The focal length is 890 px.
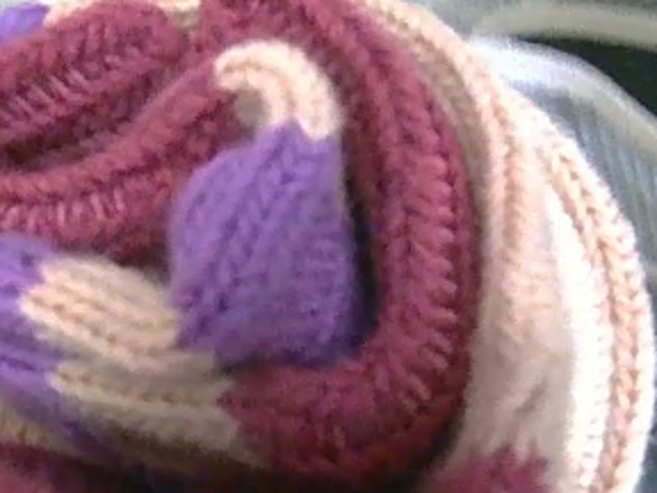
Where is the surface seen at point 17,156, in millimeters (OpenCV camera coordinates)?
(-22, -6, 63)

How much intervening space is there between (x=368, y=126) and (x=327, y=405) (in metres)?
0.018

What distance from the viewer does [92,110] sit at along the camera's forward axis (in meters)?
0.064

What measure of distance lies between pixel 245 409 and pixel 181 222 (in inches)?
0.47

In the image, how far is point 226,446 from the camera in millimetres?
54

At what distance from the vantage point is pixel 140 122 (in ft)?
0.203

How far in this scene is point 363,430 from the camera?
54 mm

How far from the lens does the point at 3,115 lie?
0.062 m

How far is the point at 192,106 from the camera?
59 mm

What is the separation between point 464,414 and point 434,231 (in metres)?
0.011

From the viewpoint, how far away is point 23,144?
0.206 ft

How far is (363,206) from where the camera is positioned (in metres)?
0.059

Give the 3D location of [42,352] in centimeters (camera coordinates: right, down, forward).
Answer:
(-1.7, 0.6, 5.3)

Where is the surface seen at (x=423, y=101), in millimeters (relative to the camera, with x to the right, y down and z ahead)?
(6, -9, 59)

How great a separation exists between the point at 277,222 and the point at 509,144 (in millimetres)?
17

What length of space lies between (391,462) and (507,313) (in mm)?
12

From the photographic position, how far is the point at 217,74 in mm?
60
